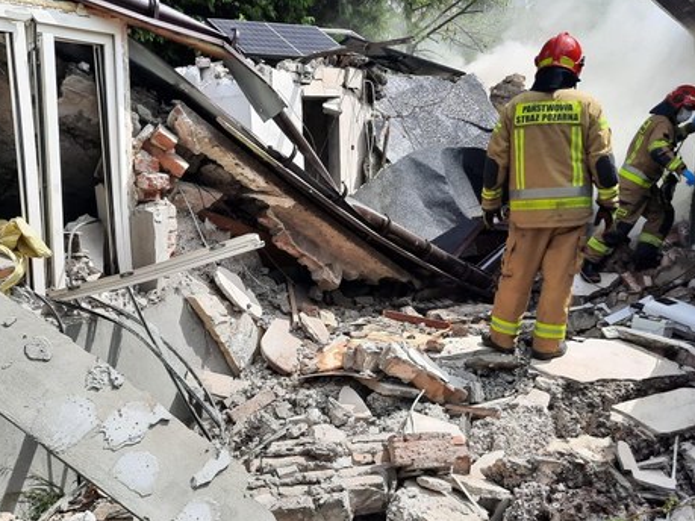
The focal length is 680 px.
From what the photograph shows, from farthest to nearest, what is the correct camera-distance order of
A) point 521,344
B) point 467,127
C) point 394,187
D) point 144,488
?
point 467,127 > point 394,187 > point 521,344 > point 144,488

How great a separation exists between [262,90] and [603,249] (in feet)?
11.9

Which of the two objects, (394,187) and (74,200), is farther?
(394,187)

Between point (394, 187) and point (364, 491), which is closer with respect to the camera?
point (364, 491)

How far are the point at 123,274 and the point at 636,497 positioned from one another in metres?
2.80

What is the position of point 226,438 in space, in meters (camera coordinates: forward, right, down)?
(3.81, -0.68, 1.00)

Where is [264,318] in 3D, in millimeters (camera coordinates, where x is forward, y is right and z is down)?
(4924, -606, 423)

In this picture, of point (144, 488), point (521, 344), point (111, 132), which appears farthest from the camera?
point (521, 344)

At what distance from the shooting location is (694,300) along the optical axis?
5.89m

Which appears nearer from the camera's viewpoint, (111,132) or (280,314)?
(111,132)

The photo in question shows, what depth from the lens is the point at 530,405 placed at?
157 inches

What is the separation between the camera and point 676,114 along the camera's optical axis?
6392 mm

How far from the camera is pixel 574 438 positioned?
381 cm

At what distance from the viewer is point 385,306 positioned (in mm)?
6050

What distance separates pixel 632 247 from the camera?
24.1 feet

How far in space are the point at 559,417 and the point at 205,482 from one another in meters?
2.21

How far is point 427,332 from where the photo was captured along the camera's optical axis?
17.4ft

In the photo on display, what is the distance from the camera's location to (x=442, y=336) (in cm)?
521

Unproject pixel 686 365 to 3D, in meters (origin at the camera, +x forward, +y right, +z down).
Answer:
(4.44, 2.16, 0.67)

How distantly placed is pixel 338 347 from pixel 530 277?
4.50 ft

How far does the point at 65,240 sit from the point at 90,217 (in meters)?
0.31

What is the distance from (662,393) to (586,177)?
140cm

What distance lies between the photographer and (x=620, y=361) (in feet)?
14.7
